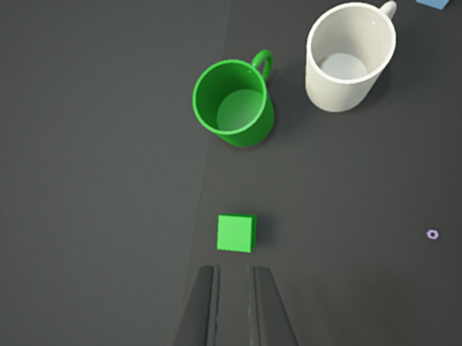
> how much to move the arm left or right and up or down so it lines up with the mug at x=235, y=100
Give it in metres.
0.001 to the right and 0.009 up
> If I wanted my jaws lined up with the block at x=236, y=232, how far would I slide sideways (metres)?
0.003 to the right
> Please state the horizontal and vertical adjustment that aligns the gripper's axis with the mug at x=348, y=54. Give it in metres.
0.155 to the right and 0.073 up
